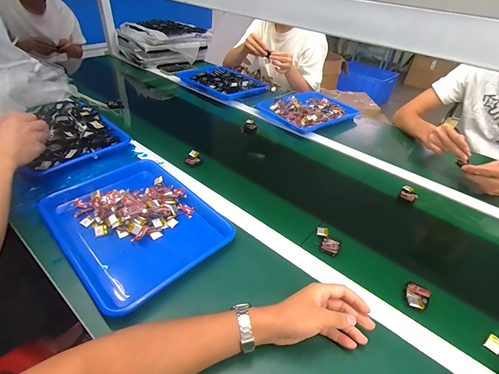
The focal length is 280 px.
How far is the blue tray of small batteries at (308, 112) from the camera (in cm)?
104.0
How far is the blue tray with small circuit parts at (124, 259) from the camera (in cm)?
55.1
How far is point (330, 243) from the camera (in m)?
0.550
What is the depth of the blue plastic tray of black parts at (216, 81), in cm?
117.4
